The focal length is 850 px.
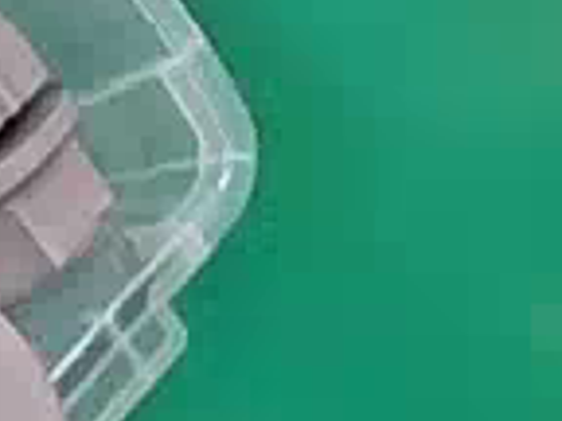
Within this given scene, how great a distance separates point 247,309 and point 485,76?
269 millimetres

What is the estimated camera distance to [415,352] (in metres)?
0.56

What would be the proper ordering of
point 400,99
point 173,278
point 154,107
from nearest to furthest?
point 173,278
point 154,107
point 400,99

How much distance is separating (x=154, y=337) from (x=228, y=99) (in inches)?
3.45

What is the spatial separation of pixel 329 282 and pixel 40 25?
10.02 inches

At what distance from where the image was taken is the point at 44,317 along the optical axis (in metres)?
0.30

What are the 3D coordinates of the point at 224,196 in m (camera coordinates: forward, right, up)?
(0.300, -0.020, 0.004)

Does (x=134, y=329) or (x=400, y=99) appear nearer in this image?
(x=134, y=329)

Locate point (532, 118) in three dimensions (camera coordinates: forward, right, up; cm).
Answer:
(65.9, 18.9, 6.7)

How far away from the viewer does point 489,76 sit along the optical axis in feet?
2.07

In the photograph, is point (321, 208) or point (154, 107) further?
point (321, 208)

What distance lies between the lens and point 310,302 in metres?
0.51

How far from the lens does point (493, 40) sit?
0.64 metres

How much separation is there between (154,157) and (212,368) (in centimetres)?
16.8

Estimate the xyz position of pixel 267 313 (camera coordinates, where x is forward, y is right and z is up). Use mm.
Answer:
(487, -8, -61)

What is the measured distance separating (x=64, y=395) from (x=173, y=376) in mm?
188

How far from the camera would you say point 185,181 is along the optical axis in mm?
315

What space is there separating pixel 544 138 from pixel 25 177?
0.48m

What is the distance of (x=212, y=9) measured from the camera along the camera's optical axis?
48.2 centimetres

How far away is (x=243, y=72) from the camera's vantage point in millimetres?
491

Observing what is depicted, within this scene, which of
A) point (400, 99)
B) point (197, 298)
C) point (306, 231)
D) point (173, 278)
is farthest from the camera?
point (400, 99)

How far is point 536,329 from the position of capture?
2.118 feet
